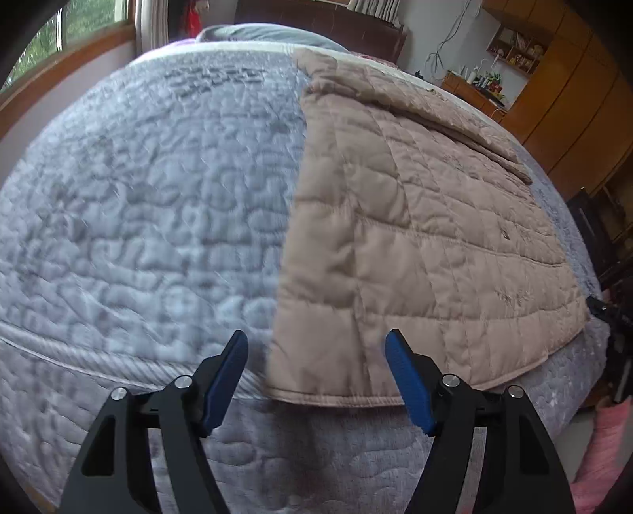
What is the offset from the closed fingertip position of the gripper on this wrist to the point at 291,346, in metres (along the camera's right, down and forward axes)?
(-0.011, 0.003, -0.016)

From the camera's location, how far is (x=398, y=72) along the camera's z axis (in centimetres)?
52.4

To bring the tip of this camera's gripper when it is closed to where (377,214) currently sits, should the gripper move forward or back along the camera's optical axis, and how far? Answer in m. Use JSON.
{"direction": "forward", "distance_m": 0.022}

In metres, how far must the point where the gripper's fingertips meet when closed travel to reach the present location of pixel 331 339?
0.016

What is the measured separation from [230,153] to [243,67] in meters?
0.283

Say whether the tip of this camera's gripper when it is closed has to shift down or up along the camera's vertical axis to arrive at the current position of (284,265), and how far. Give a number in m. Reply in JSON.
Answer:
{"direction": "up", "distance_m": 0.037}

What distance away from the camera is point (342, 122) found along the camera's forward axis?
0.199 meters

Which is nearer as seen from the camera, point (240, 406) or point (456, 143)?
point (240, 406)

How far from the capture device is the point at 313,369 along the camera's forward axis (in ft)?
0.360

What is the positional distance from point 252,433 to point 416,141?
0.296 m

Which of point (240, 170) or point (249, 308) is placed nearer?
point (249, 308)

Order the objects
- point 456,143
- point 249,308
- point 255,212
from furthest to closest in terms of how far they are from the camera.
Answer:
point 456,143 > point 255,212 > point 249,308

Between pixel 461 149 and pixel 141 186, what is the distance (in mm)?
373

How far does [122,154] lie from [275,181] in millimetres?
163

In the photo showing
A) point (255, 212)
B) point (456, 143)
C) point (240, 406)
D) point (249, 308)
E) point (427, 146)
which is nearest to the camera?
point (240, 406)

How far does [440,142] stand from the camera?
0.826ft

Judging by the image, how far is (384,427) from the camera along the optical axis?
0.113m

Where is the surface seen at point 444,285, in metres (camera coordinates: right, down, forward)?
(0.084, 0.011, 0.142)

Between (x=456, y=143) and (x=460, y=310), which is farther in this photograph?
(x=456, y=143)

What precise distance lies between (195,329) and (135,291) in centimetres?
4.7

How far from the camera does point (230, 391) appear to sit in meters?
0.082

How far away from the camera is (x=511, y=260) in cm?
17.7

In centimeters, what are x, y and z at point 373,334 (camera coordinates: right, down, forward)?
(3.0, 3.4, 12.2)

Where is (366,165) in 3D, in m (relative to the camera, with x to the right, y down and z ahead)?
(0.040, -0.081, 0.174)

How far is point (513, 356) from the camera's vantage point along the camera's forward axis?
131 millimetres

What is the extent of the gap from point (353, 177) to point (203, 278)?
12.0cm

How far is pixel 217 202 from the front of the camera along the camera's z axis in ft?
0.509
